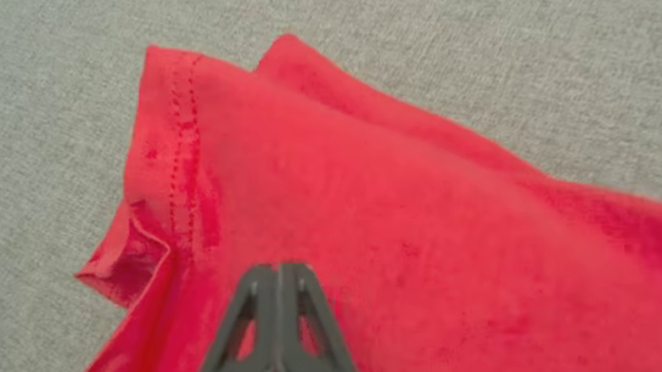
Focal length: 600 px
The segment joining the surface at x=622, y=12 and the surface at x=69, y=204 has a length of nineteen centimetres.
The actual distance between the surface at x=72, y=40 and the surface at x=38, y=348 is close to fourteen centimetres.
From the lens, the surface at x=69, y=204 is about twenty-one centimetres away.
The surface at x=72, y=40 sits twenty-six centimetres from the camera.
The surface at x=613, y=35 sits nineteen centimetres from the camera.
